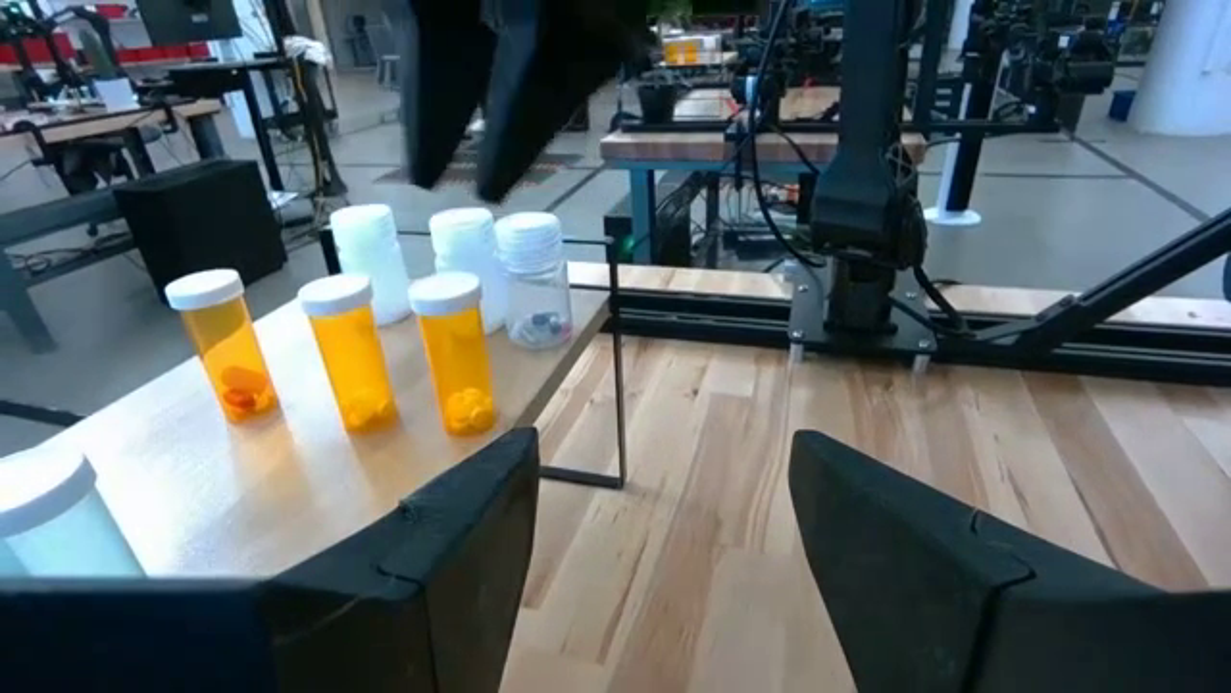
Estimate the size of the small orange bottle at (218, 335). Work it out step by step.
Real size ≈ 6.4 cm
Opposite edges: (198, 273), (246, 418)
Size in pixels = sqrt((246 - 198)^2 + (418 - 273)^2) = 153 px
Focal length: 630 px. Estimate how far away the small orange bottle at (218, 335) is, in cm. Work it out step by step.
Distance from the camera = focal length * real size / size in pixels = 630 * 6.4 / 153 = 26.4 cm
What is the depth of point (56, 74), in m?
3.121
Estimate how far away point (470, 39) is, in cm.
22.4
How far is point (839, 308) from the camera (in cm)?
57.0
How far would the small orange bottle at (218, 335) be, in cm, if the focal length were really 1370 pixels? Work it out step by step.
Distance from the camera = focal length * real size / size in pixels = 1370 * 6.4 / 153 = 57.3 cm
